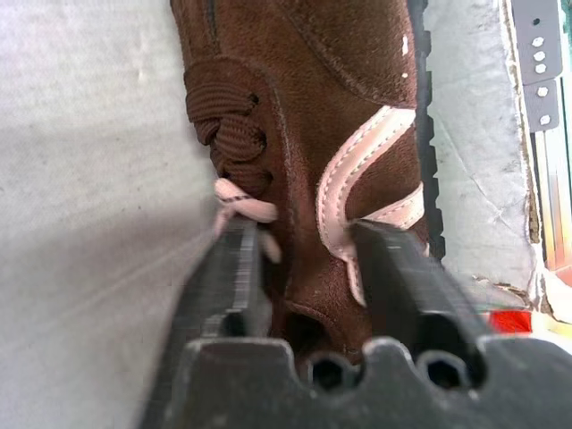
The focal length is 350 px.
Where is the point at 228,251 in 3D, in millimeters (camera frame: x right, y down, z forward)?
(-12, 9, 82)

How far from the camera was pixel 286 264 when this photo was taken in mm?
101

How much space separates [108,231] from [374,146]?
7.6 cm

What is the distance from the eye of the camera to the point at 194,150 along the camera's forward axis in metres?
0.113

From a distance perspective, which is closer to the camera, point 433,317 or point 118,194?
point 433,317

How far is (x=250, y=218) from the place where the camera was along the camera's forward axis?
9.9 centimetres

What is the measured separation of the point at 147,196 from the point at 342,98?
61mm

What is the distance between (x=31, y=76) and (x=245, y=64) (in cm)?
5.3

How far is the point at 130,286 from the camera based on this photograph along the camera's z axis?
9.9 centimetres

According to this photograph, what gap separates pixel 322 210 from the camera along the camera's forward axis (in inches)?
3.86

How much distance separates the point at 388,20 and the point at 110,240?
97 mm

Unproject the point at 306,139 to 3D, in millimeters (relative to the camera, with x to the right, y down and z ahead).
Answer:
(7, -20, 95)

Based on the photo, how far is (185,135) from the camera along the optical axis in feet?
0.364

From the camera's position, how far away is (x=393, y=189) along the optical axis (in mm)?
101

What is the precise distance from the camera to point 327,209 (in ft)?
0.322
